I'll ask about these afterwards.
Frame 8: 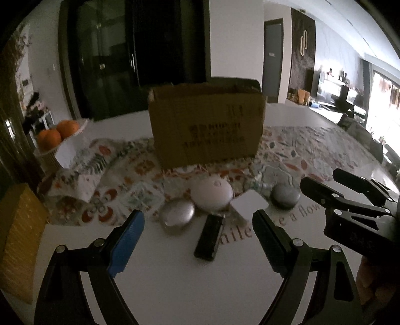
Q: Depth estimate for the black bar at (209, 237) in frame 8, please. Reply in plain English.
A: The black bar at (209, 237) in frame 8 sits 18.6cm from the camera.
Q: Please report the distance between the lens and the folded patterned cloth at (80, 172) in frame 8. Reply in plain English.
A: The camera's distance to the folded patterned cloth at (80, 172) in frame 8 comes out to 24.1cm.
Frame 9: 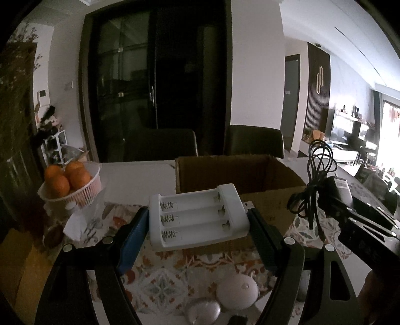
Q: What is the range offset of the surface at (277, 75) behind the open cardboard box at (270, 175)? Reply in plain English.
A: The camera's distance to the surface at (277, 75) is greater than its distance to the open cardboard box at (270, 175) by 84.8cm.
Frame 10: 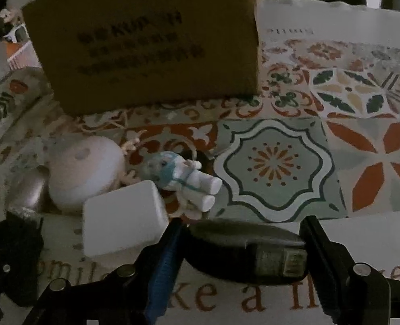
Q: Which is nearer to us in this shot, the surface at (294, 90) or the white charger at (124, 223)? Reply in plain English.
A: Depth-wise, of the surface at (294, 90) and the white charger at (124, 223), the nearer is the white charger at (124, 223).
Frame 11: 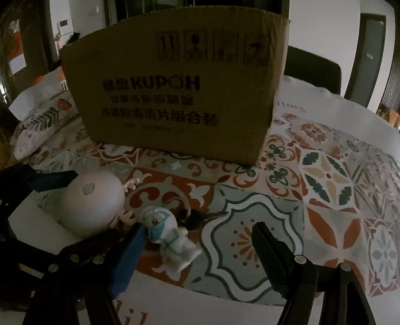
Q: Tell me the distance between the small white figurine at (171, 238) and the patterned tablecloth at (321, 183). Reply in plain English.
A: The small white figurine at (171, 238) and the patterned tablecloth at (321, 183) are 17.2cm apart.
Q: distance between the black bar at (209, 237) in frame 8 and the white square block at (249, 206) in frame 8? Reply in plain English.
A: Straight-line distance, the black bar at (209, 237) in frame 8 to the white square block at (249, 206) in frame 8: 8.0cm.
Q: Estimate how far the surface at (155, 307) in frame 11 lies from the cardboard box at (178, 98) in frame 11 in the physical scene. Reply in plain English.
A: The surface at (155, 307) in frame 11 lies at a distance from the cardboard box at (178, 98) in frame 11 of about 16.6cm.
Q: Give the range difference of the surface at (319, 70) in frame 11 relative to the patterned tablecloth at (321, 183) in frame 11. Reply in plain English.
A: The difference in camera distance, the surface at (319, 70) in frame 11 minus the patterned tablecloth at (321, 183) in frame 11, is 35.1cm.
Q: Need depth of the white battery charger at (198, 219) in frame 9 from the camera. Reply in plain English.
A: Relative to the camera, the white battery charger at (198, 219) in frame 9 sits at a depth of 11.1cm.
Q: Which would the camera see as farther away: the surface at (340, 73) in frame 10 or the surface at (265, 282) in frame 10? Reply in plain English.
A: Of the surface at (340, 73) in frame 10 and the surface at (265, 282) in frame 10, the one sitting further away is the surface at (340, 73) in frame 10.
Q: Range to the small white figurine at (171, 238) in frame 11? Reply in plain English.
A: The small white figurine at (171, 238) in frame 11 appears at a camera distance of 10.7cm.
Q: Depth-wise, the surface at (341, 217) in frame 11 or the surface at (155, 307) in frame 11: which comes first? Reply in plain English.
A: Of the surface at (341, 217) in frame 11 and the surface at (155, 307) in frame 11, the lower depth value goes to the surface at (155, 307) in frame 11.
